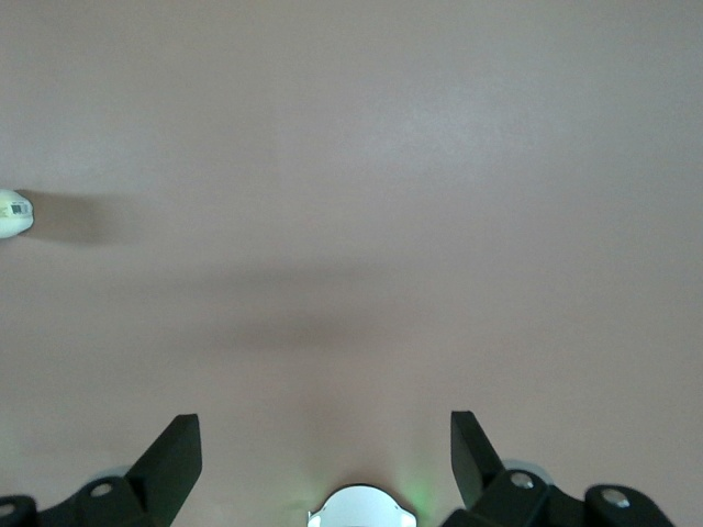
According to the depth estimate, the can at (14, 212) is 64.1 cm from the camera.
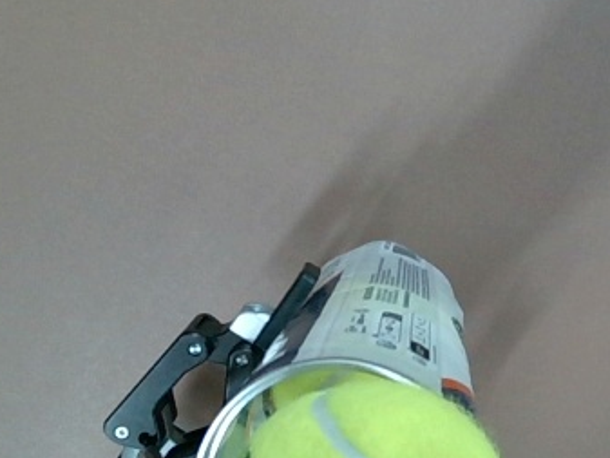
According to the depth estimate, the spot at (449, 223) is 39.5 cm from the camera.
